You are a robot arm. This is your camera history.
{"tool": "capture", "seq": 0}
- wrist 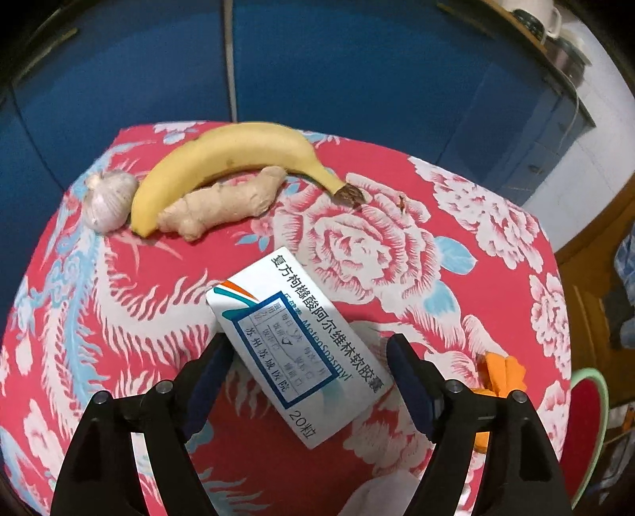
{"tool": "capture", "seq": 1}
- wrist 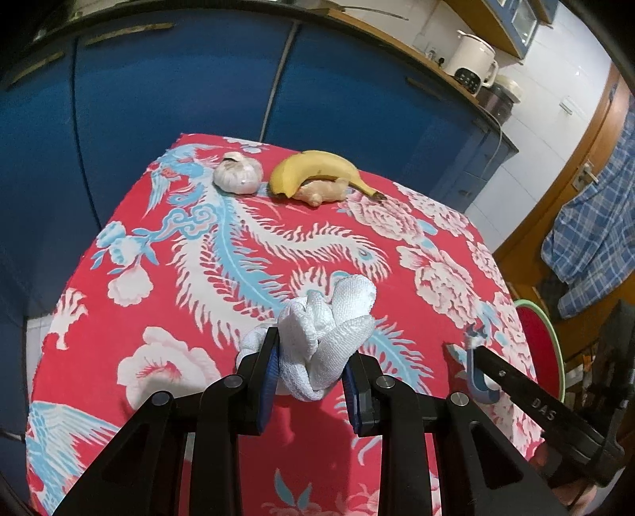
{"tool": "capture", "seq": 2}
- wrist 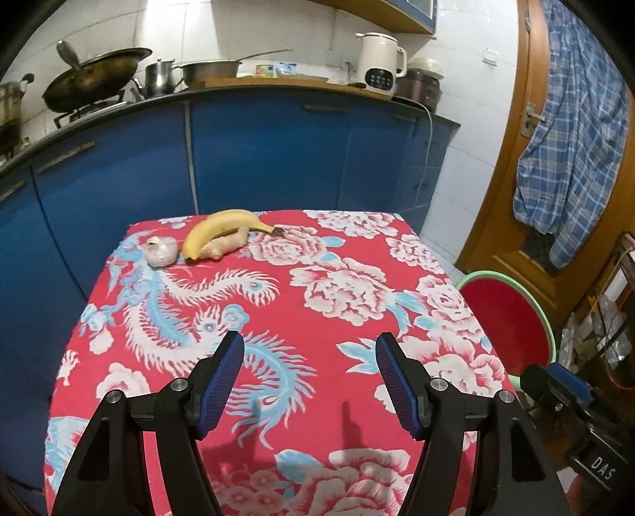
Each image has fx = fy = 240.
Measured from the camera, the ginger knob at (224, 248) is 33.8 centimetres away.
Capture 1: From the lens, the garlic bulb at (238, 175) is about 22.7 centimetres away.
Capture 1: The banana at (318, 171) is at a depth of 29.7 centimetres.
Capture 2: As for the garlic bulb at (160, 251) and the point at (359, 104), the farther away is the point at (359, 104).
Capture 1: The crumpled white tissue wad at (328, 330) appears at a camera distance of 9.4 centimetres.
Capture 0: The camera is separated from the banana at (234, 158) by 15.7 centimetres.
